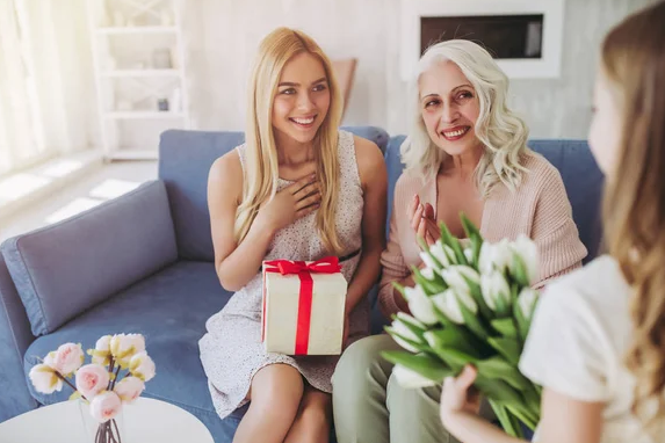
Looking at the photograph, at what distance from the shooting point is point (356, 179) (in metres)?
1.84

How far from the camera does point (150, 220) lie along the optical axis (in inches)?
89.4

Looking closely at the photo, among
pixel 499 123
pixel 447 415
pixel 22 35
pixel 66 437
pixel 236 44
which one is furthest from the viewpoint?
pixel 236 44

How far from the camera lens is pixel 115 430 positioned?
128cm

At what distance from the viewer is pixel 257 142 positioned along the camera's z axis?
175 centimetres

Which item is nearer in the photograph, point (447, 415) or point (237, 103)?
point (447, 415)

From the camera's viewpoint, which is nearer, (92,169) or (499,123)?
(499,123)

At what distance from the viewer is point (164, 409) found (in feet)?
4.64

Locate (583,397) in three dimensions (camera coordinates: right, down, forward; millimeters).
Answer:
(297, 208, 771)

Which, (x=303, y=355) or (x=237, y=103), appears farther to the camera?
(x=237, y=103)

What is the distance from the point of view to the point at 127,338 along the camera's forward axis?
1.24 metres

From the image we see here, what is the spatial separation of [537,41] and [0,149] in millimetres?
3986

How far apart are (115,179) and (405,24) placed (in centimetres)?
254

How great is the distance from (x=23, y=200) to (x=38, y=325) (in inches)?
89.0

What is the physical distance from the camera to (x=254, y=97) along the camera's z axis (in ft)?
5.60

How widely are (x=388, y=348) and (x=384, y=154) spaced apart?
2.99ft

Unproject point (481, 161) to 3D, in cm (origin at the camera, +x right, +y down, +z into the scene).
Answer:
(39, -16, 171)

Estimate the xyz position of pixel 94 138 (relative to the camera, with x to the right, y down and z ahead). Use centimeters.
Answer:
(-203, -71, 557)

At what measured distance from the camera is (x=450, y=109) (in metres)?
1.64

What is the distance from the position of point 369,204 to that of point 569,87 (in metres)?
3.94

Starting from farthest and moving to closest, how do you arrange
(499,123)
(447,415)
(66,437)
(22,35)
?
(22,35)
(499,123)
(66,437)
(447,415)

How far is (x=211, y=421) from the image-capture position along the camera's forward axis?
1694mm

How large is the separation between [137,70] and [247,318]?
13.0ft
